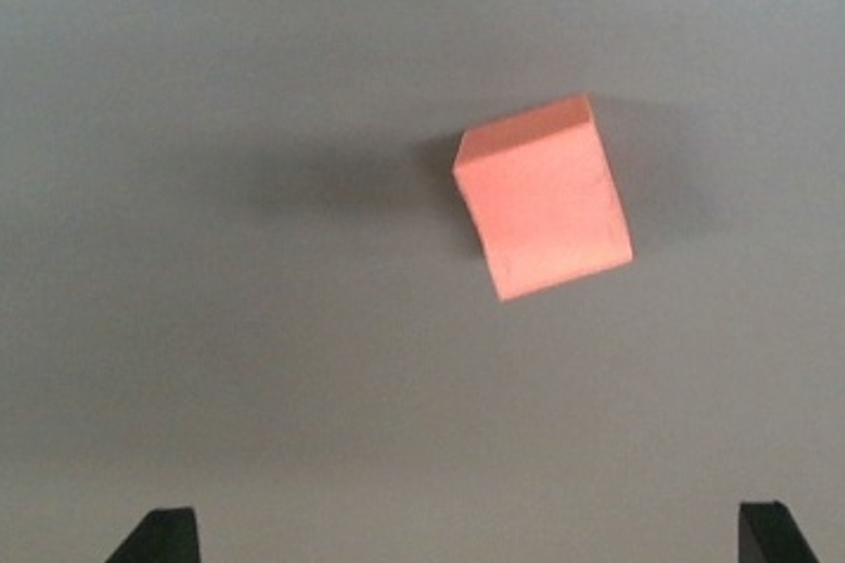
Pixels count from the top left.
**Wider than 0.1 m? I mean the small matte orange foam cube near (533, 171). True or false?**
False.

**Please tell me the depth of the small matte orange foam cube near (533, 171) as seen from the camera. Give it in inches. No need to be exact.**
15 in.

